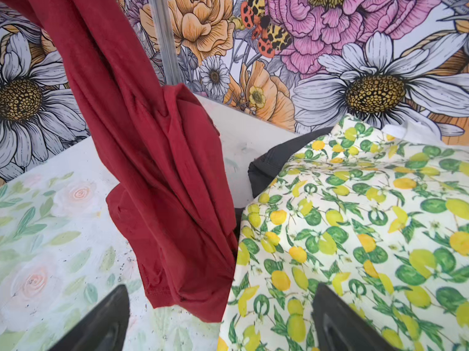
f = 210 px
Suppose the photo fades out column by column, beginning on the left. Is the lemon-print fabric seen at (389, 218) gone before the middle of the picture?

No

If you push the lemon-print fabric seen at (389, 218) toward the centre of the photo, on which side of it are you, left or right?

Right

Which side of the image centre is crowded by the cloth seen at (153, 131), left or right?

Left

